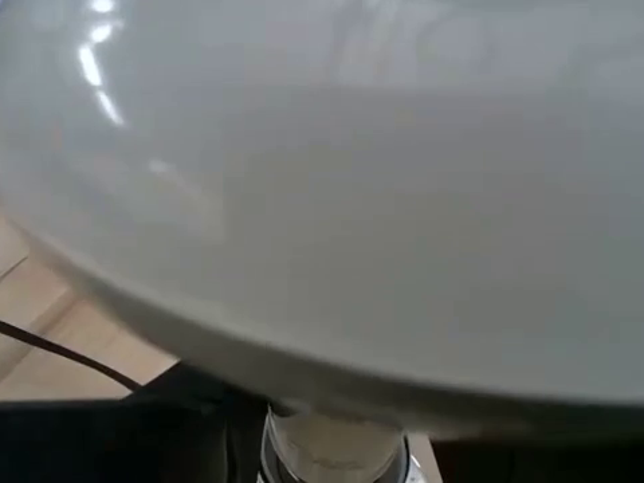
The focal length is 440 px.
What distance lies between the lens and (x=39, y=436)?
0.114ft

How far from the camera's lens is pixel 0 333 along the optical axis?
0.209 meters

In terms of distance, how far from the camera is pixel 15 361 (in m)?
0.196

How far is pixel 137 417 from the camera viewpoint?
3.5 centimetres

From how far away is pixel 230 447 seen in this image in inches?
2.30

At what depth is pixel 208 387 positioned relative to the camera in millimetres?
64

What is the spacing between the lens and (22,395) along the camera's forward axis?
184mm

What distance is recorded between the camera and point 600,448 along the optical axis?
0.138 feet

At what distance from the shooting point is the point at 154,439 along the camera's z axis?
0.036 metres
